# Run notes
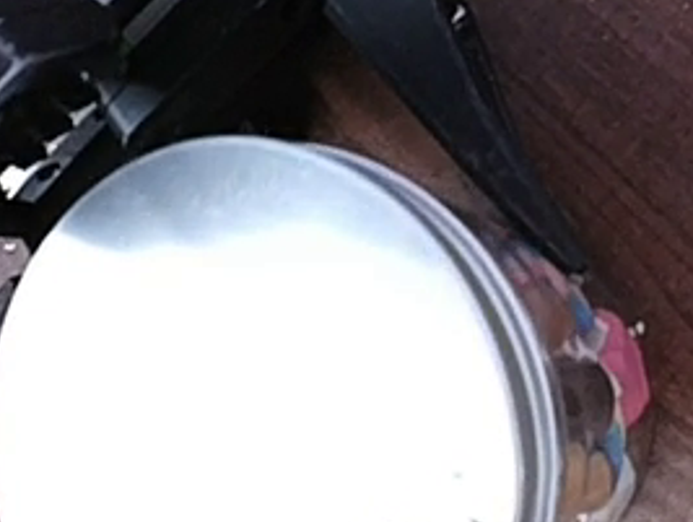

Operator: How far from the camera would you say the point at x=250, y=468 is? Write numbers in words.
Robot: eleven centimetres
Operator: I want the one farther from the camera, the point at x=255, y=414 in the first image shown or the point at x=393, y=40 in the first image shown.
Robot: the point at x=393, y=40 in the first image shown
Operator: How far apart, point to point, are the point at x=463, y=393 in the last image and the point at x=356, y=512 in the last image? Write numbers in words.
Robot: two centimetres
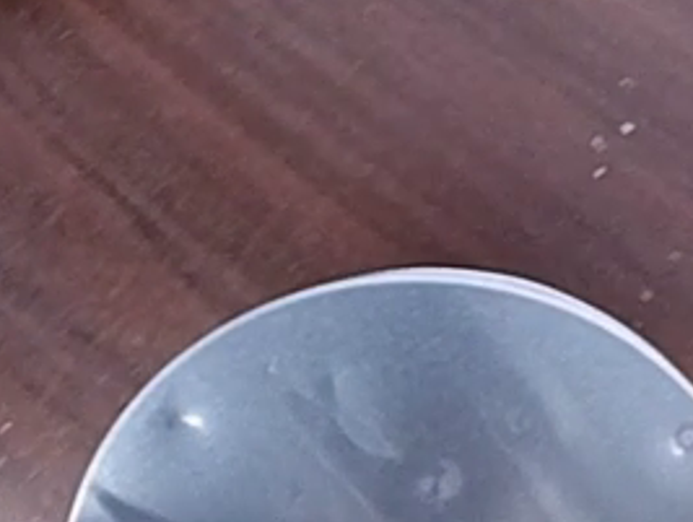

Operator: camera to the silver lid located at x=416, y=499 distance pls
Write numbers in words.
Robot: nine centimetres
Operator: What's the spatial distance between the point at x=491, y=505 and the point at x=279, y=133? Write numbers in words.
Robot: thirteen centimetres
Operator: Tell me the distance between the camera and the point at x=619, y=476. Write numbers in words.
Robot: nine centimetres
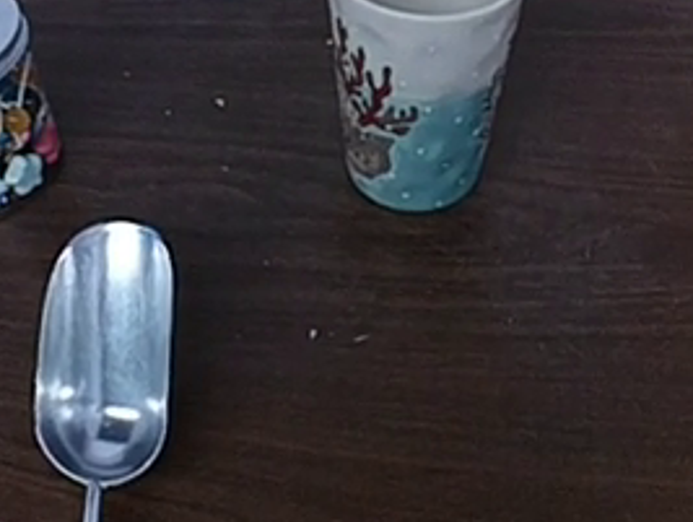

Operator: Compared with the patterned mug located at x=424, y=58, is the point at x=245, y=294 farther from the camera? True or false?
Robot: true
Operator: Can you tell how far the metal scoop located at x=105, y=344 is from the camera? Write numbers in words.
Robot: thirty-seven centimetres
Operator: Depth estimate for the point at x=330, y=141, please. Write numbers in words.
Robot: fifty centimetres
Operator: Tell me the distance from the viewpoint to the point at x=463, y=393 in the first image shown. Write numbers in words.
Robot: ten centimetres
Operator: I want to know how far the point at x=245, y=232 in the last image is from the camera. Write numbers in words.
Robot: forty-six centimetres
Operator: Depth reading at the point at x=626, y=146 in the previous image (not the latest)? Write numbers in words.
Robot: twenty centimetres
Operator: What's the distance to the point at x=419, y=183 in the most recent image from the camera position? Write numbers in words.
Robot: forty-five centimetres
